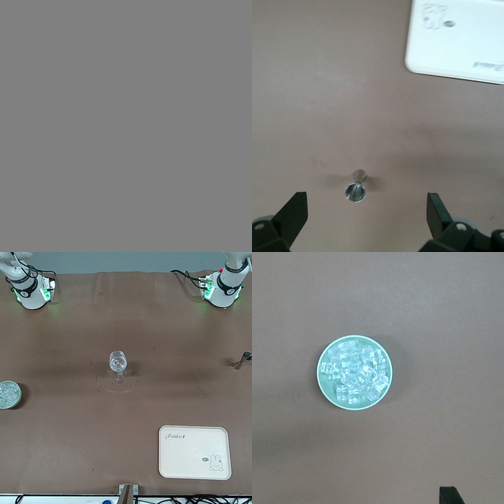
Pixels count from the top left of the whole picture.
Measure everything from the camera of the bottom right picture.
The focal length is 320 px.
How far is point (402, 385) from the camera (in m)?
0.629
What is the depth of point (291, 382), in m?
0.621
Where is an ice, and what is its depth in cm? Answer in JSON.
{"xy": [356, 370], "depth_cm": 58.4}
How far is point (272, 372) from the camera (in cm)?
61.7
